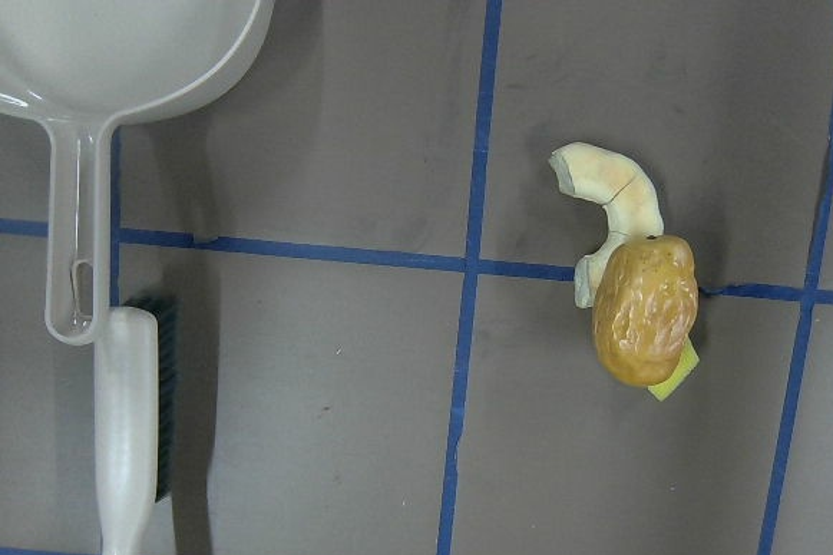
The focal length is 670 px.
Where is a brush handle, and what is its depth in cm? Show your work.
Position in the image: (125, 352)
Endpoints: (98, 497), (154, 498)
Size in pixels = sqrt((154 - 98)^2 + (498 - 497)^2) = 56 px
Real size: about 3.4 cm
Depth = focal length * real size / size in pixels = 670 * 3.4 / 56 = 40.7 cm
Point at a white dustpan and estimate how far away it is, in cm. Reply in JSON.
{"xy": [88, 65], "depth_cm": 42.5}
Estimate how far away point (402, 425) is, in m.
0.470
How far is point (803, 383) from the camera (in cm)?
47.1
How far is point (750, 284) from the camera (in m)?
0.459
